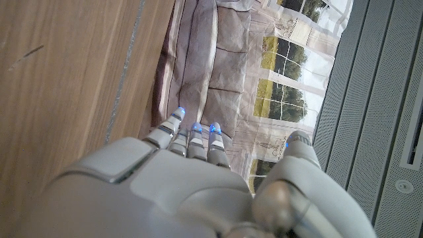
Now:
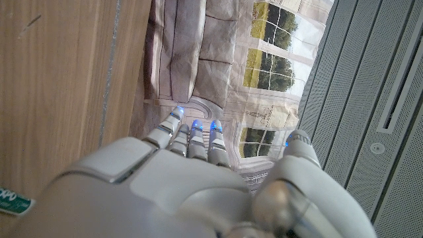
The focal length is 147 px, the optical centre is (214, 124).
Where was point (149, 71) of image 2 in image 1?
[157, 99]
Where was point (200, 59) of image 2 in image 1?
[210, 88]
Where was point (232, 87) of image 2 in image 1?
[242, 116]
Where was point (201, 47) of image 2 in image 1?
[211, 76]
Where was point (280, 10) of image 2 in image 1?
[289, 43]
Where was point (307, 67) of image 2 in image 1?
[318, 97]
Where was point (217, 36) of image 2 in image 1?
[227, 67]
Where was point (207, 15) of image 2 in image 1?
[217, 47]
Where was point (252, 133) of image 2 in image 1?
[263, 166]
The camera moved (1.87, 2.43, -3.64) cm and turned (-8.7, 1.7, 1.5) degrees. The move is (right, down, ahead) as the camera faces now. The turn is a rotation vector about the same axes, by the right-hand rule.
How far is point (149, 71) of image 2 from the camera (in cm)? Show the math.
In image 1: (157, 99)
Lens distortion: small, but non-square pixels can throw off triangulation
Depth by eye ≈ 58.3 cm
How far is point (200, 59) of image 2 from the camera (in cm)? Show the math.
In image 1: (210, 88)
Lens distortion: small, but non-square pixels can throw off triangulation
Depth by eye ≈ 63.7 cm
